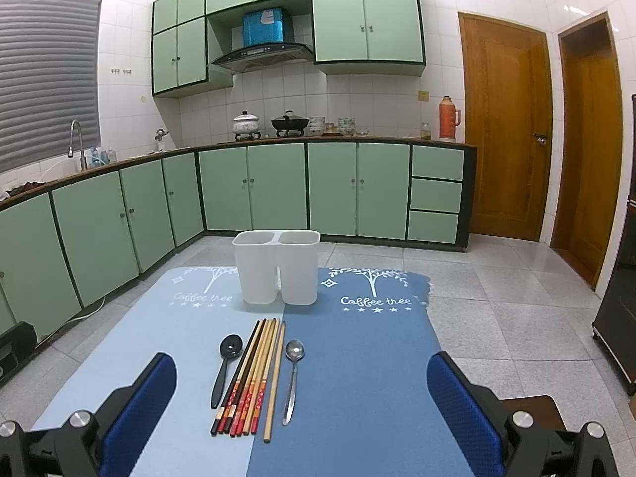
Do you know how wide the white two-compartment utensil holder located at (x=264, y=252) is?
0.142 m
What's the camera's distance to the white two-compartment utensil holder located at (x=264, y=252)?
0.518 m
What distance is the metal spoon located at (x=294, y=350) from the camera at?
0.437 m
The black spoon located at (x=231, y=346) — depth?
0.440 m
